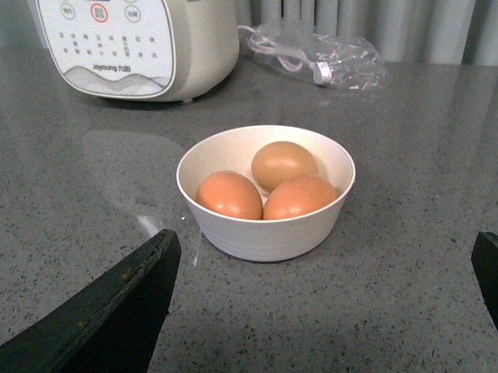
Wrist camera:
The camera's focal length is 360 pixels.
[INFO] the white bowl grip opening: 10.8 centimeters
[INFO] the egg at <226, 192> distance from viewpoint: 22.8 centimeters
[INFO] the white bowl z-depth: 20.8 centimeters
